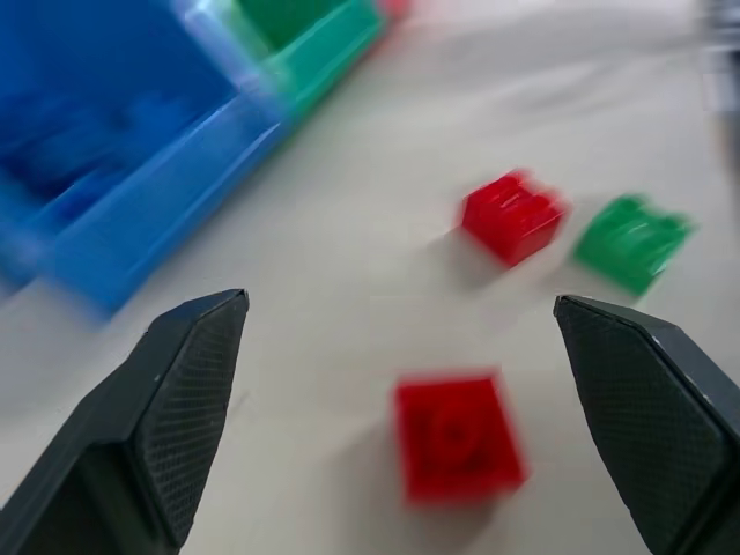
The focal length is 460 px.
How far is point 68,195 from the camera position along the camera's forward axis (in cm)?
18.9

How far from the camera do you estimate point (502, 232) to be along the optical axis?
0.188 m

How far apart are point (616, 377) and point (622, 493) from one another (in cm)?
1.9

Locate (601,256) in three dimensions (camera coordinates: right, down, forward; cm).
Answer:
(9.4, -0.9, 18.4)

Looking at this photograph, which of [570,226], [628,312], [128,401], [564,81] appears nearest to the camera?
[128,401]

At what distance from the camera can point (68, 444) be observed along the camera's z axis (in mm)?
56

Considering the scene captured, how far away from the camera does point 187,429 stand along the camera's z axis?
0.069m

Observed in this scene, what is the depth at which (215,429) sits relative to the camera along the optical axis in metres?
0.081

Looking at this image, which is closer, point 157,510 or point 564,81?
point 157,510

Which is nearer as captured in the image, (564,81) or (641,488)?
(641,488)

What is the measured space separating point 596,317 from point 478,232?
0.116 metres

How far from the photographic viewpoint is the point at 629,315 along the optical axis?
0.081 metres

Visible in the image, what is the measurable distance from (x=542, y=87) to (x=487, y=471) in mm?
246

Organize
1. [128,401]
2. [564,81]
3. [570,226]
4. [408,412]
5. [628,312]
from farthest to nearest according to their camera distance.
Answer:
[564,81] > [570,226] > [408,412] > [628,312] > [128,401]

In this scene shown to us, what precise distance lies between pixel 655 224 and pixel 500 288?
67mm

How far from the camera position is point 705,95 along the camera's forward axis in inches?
10.65

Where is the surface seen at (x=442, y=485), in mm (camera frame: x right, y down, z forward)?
(19, 55, 122)

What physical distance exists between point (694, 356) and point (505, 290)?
0.116m

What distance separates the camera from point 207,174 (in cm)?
17.7

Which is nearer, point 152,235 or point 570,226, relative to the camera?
point 152,235

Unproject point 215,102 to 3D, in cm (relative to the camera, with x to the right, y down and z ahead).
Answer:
(-6.8, -7.8, 20.0)

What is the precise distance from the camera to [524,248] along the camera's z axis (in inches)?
7.43

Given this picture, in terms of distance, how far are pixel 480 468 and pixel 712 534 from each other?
6.5 cm
